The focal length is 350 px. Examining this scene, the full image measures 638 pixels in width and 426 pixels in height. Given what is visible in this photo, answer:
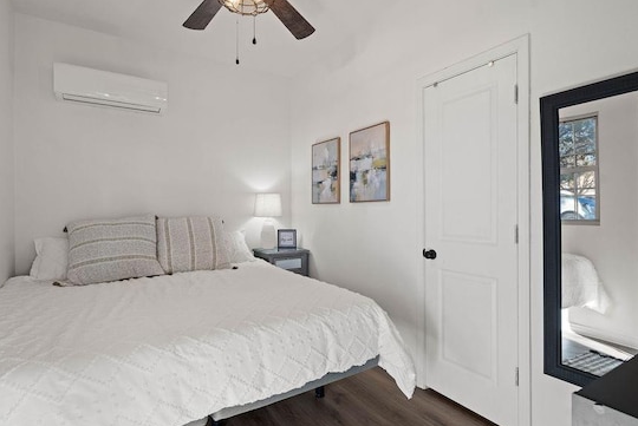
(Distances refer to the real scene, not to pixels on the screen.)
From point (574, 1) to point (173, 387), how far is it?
2.37 metres

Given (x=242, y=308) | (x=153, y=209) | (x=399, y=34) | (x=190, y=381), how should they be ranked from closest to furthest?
(x=190, y=381), (x=242, y=308), (x=399, y=34), (x=153, y=209)

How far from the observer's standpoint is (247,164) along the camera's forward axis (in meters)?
3.71

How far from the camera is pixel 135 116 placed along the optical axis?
3132mm

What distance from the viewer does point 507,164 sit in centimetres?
186

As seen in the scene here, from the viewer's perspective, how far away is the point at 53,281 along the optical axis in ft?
7.99

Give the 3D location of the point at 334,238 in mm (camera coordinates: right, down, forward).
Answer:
(151, 242, 3260)

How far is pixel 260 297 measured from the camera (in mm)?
1955

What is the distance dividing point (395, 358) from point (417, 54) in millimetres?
1950

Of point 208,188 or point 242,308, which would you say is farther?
point 208,188

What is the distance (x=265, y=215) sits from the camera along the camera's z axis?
3610 mm

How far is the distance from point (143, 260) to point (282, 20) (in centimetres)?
196

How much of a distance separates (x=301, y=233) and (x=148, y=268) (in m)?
1.63

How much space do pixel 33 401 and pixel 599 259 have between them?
219 cm

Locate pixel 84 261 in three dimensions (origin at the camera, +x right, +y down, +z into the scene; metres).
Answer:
(-1.65, 0.34, 2.45)

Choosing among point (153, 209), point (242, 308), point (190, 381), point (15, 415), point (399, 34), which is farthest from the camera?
point (153, 209)

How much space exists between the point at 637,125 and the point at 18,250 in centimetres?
391

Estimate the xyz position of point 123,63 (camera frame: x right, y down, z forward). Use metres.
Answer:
(-1.73, -1.33, 3.07)

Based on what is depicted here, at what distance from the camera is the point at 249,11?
2502mm

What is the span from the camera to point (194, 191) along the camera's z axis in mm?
3413

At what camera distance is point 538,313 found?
1730mm

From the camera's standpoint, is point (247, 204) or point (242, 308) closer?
point (242, 308)

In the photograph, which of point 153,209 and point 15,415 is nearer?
point 15,415
